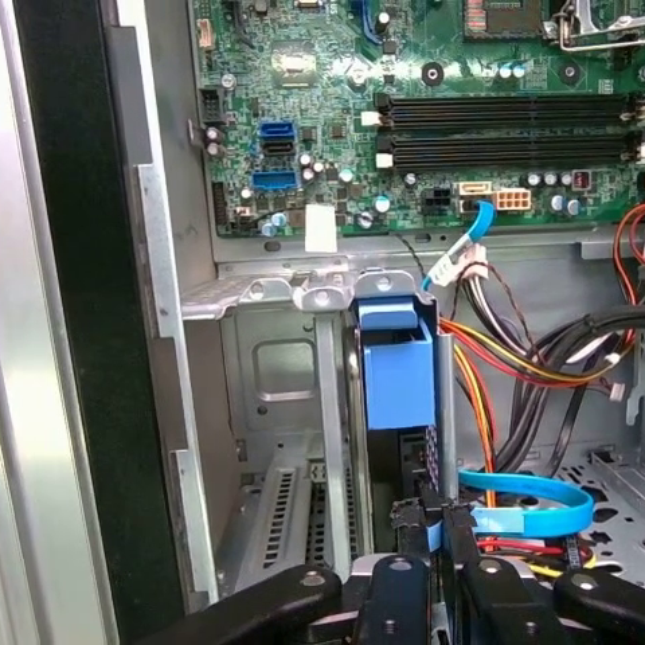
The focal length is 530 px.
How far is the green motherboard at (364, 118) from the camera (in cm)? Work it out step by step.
Real span ≈ 22.9 cm
Edge pixels: (200, 118), (641, 118)
Span in pixels = 641 - 200 = 441 px
Distance from the camera = focal length × real span / span in pixels = 530 × 22.9 / 441 = 27.5 cm
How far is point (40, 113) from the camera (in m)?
0.122
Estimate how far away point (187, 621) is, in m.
0.090
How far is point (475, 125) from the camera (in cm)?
27.9
